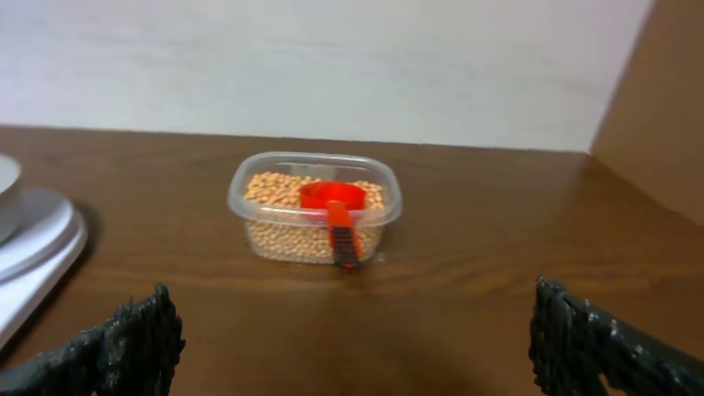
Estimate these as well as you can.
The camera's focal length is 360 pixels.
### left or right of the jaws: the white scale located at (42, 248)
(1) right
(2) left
2

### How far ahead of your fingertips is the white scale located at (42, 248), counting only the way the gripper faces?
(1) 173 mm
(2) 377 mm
1

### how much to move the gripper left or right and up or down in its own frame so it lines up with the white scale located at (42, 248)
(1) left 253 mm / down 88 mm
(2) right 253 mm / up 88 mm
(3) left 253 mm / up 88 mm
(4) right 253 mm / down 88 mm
1

